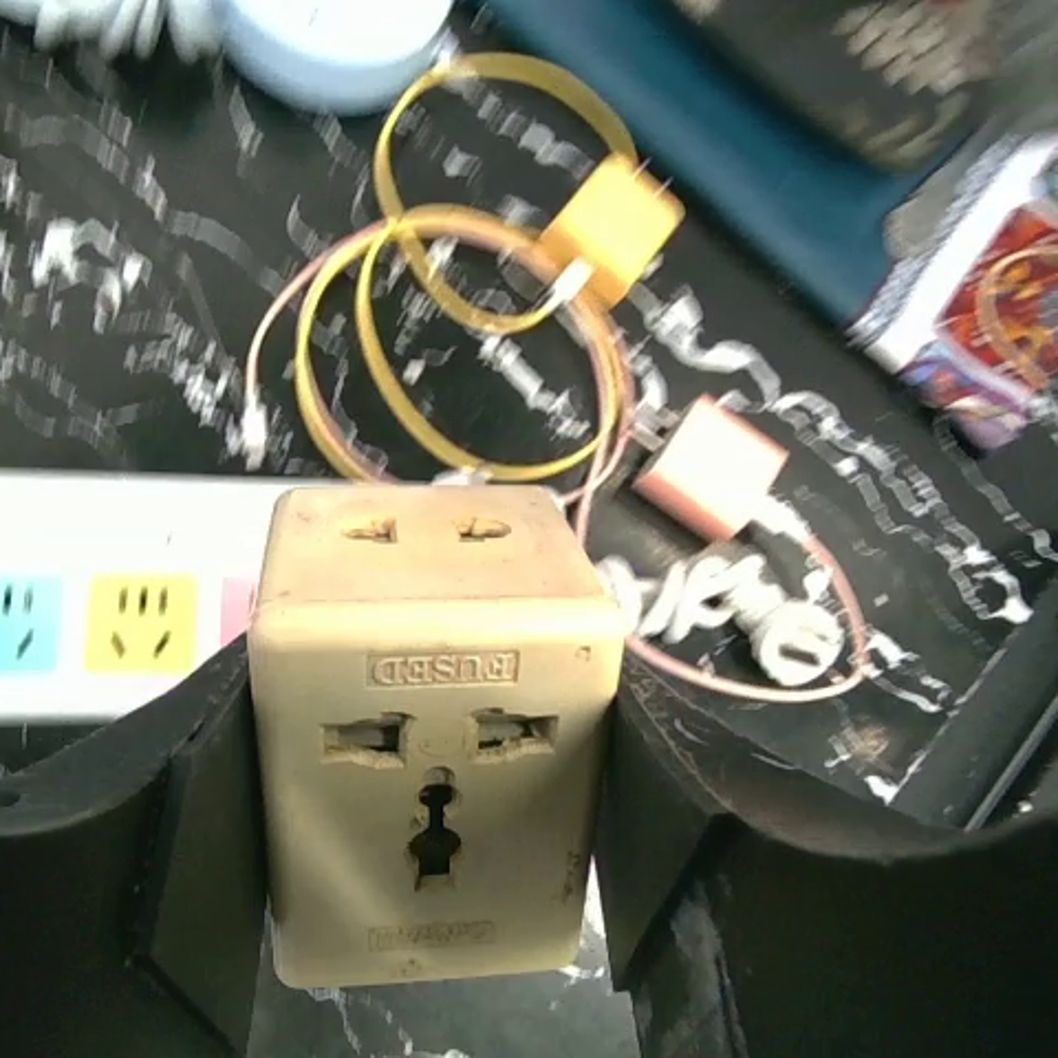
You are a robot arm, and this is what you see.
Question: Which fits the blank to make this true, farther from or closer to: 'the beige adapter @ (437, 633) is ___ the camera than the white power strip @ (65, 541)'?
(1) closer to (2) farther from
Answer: 1

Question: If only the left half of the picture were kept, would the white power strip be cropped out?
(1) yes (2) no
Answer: 2

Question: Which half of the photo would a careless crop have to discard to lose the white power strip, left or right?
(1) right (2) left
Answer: 2

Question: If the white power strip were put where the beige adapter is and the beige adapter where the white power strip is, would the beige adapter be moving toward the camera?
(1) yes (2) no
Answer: 2

